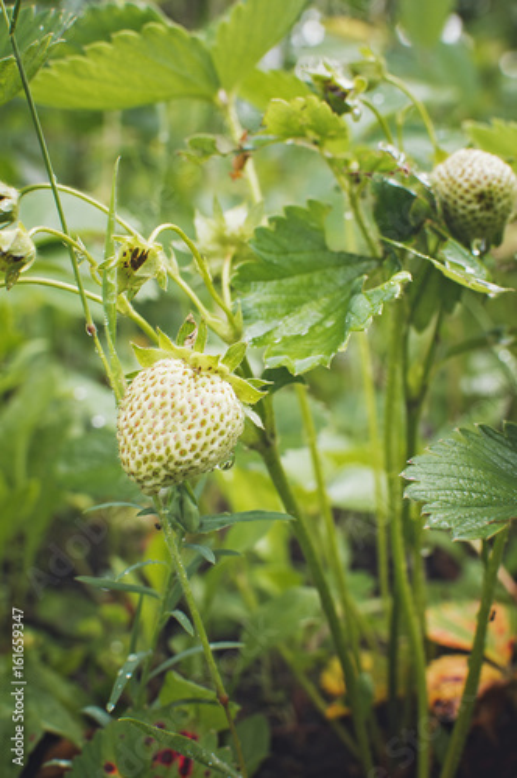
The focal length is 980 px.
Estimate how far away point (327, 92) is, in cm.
19.3
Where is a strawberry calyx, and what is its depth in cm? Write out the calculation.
Pixel: (206, 364)
Edges: (133, 344), (265, 385)
Size in pixels = √((265 - 133)² + (385 - 344)²) = 138 px
Real size ≈ 2.4 cm
Depth = focal length · real size / size in pixels = 980 · 2.4 / 138 = 17.0 cm
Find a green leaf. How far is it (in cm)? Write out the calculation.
Pixel: (134, 83)
Edges: (33, 87), (211, 58)
Size in pixels = √((211 - 33)² + (87 - 58)²) = 180 px
Real size ≈ 4.2 cm
Depth = focal length · real size / size in pixels = 980 · 4.2 / 180 = 22.9 cm
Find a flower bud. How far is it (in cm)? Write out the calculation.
Pixel: (139, 265)
Edges: (128, 299), (148, 243)
Size in pixels = √((148 - 128)² + (299 - 243)²) = 59 px
Real size ≈ 1.0 cm
Depth = focal length · real size / size in pixels = 980 · 1.0 / 59 = 16.6 cm
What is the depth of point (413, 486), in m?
0.176
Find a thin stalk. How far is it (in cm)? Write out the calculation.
Pixel: (324, 596)
Edges: (271, 441), (371, 767)
Size in pixels = √((371 - 271)² + (767 - 441)²) = 341 px
Real size ≈ 7.0 cm
Depth = focal length · real size / size in pixels = 980 · 7.0 / 341 = 20.1 cm
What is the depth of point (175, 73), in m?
0.229
